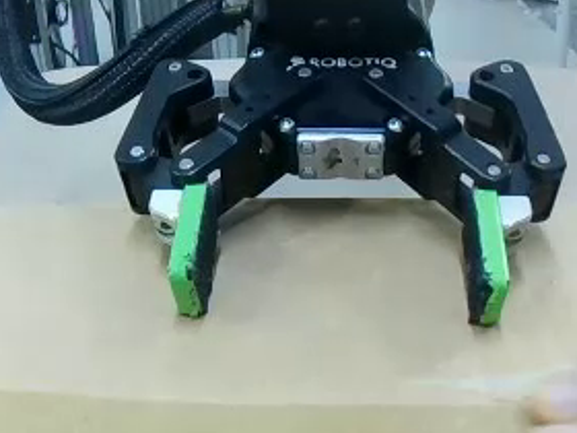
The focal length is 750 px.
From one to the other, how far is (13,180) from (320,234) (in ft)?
1.14

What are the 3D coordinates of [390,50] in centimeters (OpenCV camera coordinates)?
(3.9, -6.3, 27.5)

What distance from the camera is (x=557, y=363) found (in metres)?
0.21

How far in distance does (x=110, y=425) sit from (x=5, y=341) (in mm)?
56

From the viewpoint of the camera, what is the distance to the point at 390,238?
0.27m

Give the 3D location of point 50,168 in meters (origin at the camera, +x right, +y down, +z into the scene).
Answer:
(-0.183, -0.041, 0.555)

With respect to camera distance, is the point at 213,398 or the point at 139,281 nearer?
the point at 213,398

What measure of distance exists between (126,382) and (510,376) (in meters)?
0.11

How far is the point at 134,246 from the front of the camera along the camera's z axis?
0.27 meters

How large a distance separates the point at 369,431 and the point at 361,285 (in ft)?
0.21

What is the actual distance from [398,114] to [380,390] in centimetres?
10.0

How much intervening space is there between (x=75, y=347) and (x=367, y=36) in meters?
0.15

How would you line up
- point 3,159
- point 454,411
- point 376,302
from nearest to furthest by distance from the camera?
point 454,411 < point 376,302 < point 3,159

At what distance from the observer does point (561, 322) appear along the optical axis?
0.23 m

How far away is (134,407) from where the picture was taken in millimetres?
201

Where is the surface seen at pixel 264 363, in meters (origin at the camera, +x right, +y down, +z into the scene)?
(-0.007, 0.043, 0.216)

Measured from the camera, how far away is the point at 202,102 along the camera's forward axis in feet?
0.91

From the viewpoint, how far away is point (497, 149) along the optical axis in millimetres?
274

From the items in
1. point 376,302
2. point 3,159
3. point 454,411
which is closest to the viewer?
point 454,411

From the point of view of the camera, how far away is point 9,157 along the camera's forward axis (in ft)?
1.89

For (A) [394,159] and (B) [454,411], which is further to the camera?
(A) [394,159]

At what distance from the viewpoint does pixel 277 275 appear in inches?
9.93
